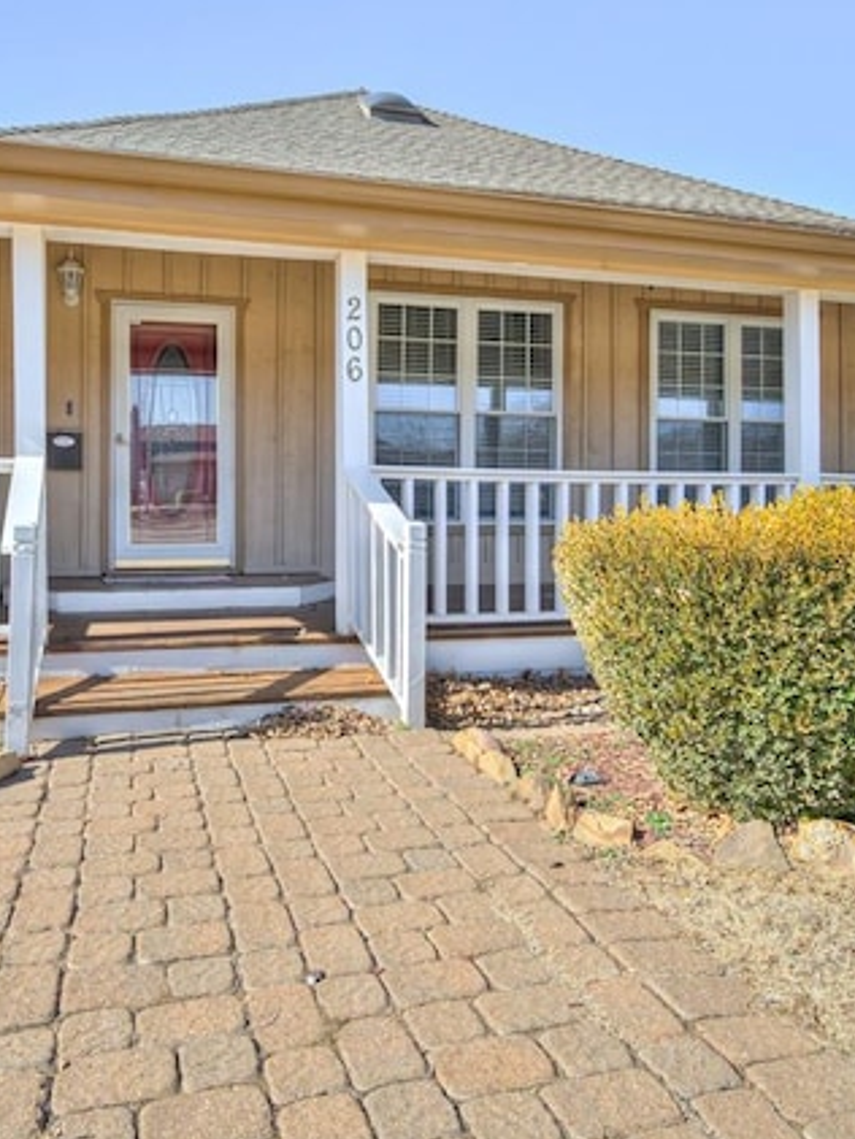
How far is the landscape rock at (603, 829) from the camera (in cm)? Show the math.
Edges: (574, 824), (635, 837)
Actual span ≈ 22.2 cm
Span in pixels = sqrt((635 - 574)^2 + (837 - 824)^2) = 62 px
Focal length ≈ 900 px
Distance = focal length * actual span / span in pixels = 900 * 22.2 / 62 = 322.3 cm
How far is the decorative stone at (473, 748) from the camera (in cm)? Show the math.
Edges: (457, 753), (492, 735)
Actual span ≈ 18.1 cm
Span in pixels = sqrt((492 - 457)^2 + (753 - 735)^2) = 39 px
Distance = focal length * actual span / span in pixels = 900 * 18.1 / 39 = 417.7 cm
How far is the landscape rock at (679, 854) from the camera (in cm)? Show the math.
Edges: (641, 845), (709, 861)
Actual span ≈ 23.7 cm
Span in pixels = sqrt((709 - 641)^2 + (861 - 845)^2) = 70 px
Distance = focal length * actual span / span in pixels = 900 * 23.7 / 70 = 304.7 cm
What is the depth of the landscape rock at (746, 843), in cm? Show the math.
Edges: (712, 856), (787, 856)
Actual span ≈ 25.0 cm
Span in pixels = 787 - 712 = 75 px
Distance = focal length * actual span / span in pixels = 900 * 25.0 / 75 = 300.0 cm
